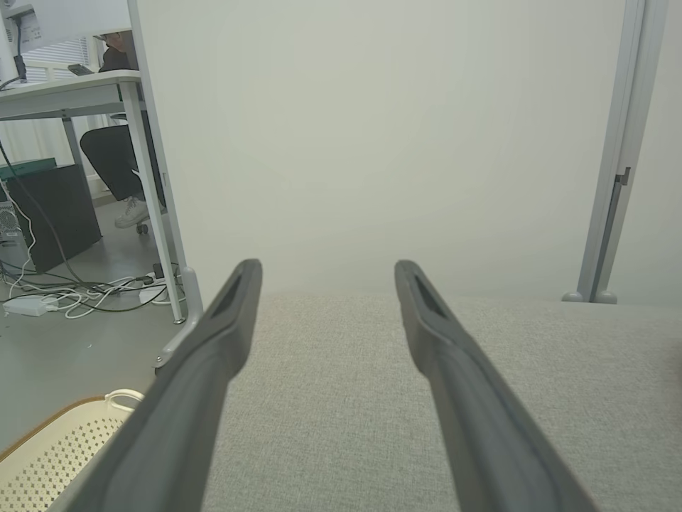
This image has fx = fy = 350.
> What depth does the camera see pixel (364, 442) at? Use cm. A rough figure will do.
It's 28 cm away.
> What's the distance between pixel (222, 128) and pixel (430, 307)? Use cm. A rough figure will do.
Around 82 cm, point to point.
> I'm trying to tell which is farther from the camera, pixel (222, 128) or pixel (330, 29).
That would be pixel (222, 128).
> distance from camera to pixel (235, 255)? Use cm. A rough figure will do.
I'd say 91 cm.
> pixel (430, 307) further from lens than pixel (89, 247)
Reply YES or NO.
NO
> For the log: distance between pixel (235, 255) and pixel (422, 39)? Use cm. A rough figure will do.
Roughly 65 cm in a straight line.
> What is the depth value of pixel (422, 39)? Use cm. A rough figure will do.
I'd estimate 63 cm.
